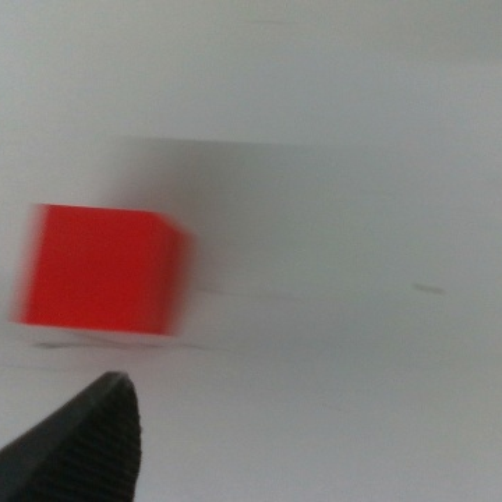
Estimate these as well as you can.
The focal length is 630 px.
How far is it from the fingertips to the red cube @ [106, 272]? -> roughly 5.7 in
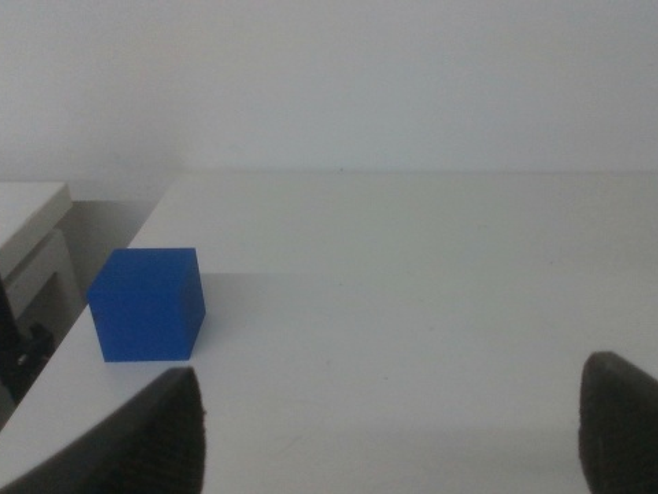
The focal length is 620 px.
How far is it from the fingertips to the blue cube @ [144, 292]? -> roughly 11.0 in
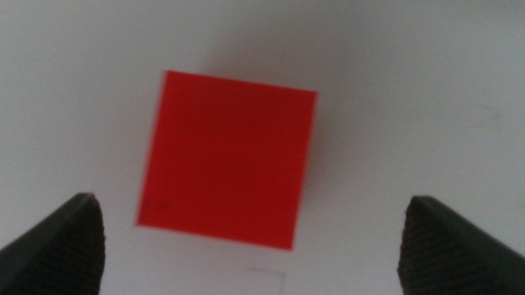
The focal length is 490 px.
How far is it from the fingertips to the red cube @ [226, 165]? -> roughly 1.7 in
